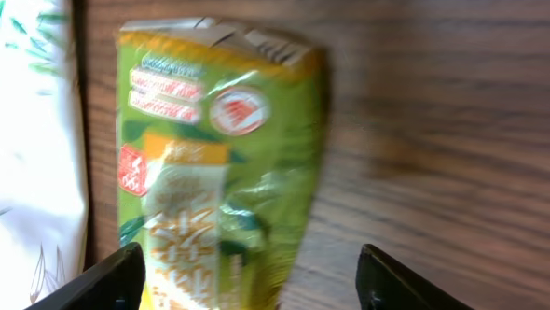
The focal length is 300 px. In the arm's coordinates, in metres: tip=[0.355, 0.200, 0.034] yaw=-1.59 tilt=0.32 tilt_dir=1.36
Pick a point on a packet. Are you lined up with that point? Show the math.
Packet: pixel (219, 118)
Going straight down, the gripper lands at: (255, 244)
Offset right in the image ≈ -0.011 m
Offset up in the image ≈ 0.044 m
Image right, in the arm's axes = (cos(yaw), sin(yaw)) = (cos(-1.59), sin(-1.59)) = (-0.019, -1.000)
Image up, in the arm's axes = (-sin(yaw), cos(yaw)) = (1.000, -0.019)
Move = offset right · image right + offset up · image up = -0.011 · (-0.019, -1.000) + 0.044 · (1.000, -0.019) = (0.044, 0.010) m
Goal = tip + move = (0.355, 0.200) + (0.044, 0.010) = (0.399, 0.210) m
Length of the move = √(0.044² + 0.010²) = 0.045 m
Lined up (within 0.02 m)? 0.045 ≥ 0.02, so no
